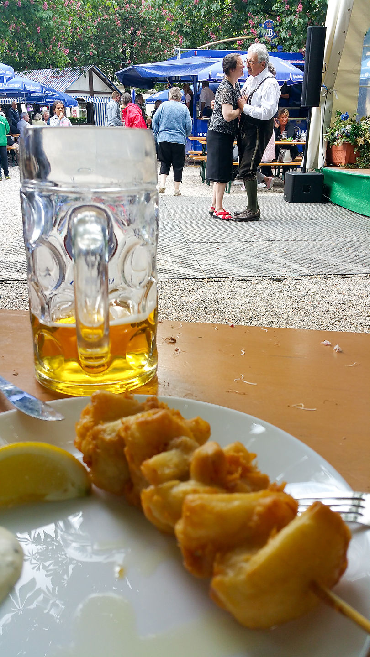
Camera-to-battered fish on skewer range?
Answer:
41.9 cm
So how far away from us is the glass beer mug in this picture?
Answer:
47.1 cm
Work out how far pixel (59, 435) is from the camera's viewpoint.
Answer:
47.6 cm
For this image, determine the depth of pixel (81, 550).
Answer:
44.0 cm
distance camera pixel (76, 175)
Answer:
48.2 cm
